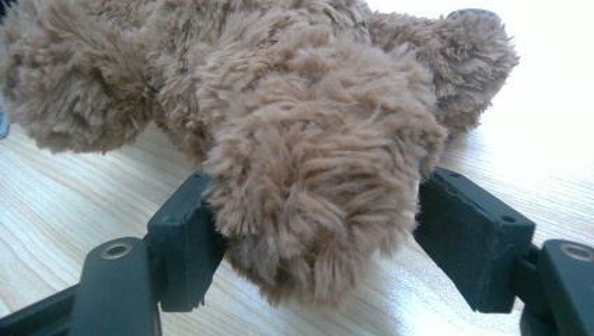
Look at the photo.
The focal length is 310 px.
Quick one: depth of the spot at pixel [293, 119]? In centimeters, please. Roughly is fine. 7
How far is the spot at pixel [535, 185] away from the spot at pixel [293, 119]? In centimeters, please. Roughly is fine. 17
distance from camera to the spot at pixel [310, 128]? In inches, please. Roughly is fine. 3
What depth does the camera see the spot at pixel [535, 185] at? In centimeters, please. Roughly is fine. 17
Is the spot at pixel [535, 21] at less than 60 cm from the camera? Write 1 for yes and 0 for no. 1
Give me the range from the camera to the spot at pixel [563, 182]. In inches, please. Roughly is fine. 7
